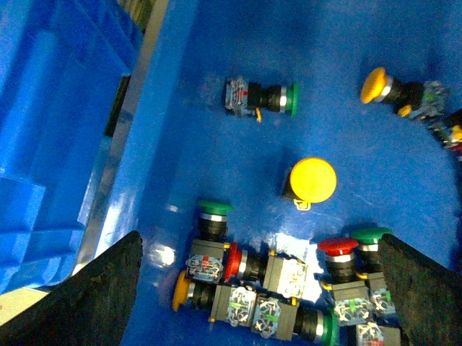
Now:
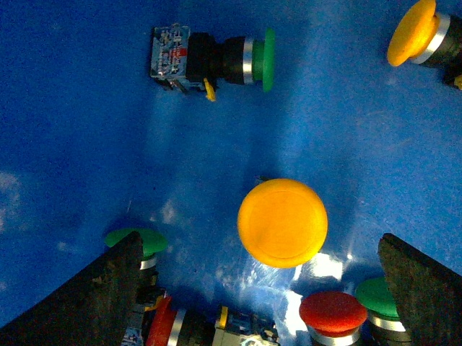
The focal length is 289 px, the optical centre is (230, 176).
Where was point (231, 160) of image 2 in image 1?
[270, 158]
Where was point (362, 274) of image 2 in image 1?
[354, 227]
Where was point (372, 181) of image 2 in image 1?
[357, 170]
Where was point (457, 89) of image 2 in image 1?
[401, 116]
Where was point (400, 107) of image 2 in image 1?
[370, 127]
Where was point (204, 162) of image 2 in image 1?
[253, 159]
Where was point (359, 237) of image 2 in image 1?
[351, 205]
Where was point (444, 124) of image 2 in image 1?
[396, 136]
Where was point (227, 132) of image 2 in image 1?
[266, 141]
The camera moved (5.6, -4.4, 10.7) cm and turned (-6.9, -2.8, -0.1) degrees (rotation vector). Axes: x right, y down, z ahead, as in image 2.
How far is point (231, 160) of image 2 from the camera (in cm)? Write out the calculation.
In image 1: (270, 158)
Lens distortion: small
Without the rotation = (270, 158) rotated by (6.9, 2.8, 0.1) degrees = (285, 122)
Disparity in x = 285 - 231 = 54 px
Pixels from centre = 285 - 230 = 55 px
Depth = (focal length * move right - pixels from centre * move ahead) / disparity = (289 * 5.6 - 55 * 10.7) / 54 = (1618.4 - 588.5) / 54 = 1029.9 / 54 = 19.1 cm
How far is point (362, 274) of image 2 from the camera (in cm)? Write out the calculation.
In image 1: (354, 227)
Lens distortion: small
Without the rotation = (354, 227) rotated by (6.9, 2.8, 0.1) degrees = (369, 193)
Disparity in y = 193 - 274 = -81 px
Pixels from centre = 193 - 176 = 17 px
Depth = (focal length * move down - pixels from centre * move ahead) / disparity = (289 * (-4.4) - 17 * 10.7) / (-81) = (-1271.6 - 181.9) / (-81) = -1453.5 / (-81) = 17.9 cm
